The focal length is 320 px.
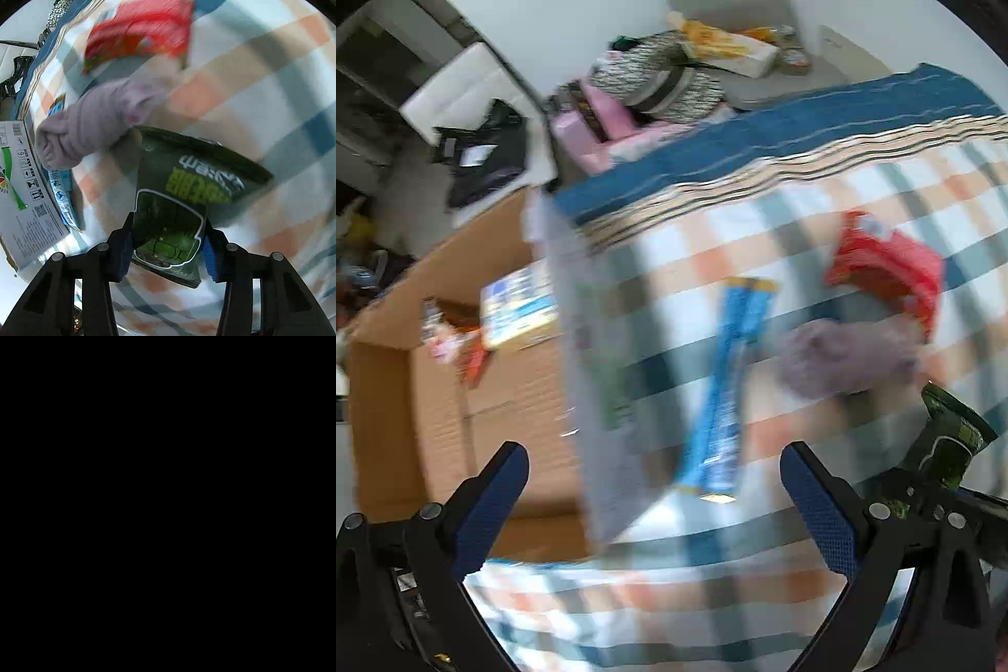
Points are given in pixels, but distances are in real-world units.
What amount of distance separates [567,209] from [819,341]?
28.9 cm

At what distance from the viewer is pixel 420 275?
0.230 m

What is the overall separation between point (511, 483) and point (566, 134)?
0.980 metres

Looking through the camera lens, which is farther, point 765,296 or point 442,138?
point 442,138

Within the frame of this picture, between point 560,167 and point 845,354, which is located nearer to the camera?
point 845,354

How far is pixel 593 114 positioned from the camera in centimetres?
74.4

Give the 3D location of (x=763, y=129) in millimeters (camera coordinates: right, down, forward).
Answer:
(102, -222, 279)

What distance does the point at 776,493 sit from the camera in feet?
0.686

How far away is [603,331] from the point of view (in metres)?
0.241

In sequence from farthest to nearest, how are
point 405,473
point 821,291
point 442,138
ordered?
point 442,138 → point 405,473 → point 821,291

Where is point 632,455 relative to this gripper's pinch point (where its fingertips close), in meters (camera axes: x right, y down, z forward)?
(-0.020, 0.047, 0.092)

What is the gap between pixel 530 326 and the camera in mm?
242

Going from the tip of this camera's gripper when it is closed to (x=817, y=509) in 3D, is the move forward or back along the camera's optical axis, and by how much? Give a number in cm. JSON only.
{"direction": "back", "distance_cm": 5.0}

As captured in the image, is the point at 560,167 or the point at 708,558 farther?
the point at 560,167

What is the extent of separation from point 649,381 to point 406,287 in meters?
0.263

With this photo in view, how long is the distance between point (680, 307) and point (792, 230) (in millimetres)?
119

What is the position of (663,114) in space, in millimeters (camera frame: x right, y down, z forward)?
(-13, -638, 750)

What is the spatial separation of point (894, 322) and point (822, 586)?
22.3cm

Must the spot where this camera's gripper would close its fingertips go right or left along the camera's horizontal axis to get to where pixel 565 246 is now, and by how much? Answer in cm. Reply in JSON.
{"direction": "left", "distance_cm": 7.3}

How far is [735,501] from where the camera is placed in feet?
0.705

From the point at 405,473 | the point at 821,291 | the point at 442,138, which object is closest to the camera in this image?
the point at 821,291

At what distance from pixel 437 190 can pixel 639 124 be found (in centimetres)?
191.1

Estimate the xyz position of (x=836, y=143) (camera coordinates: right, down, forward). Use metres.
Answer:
(0.171, -0.199, 0.250)

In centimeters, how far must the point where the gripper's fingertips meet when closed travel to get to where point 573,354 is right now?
8.0

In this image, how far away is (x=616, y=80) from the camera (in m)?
0.628

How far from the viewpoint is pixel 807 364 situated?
210mm

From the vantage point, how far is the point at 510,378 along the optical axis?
11.52 inches
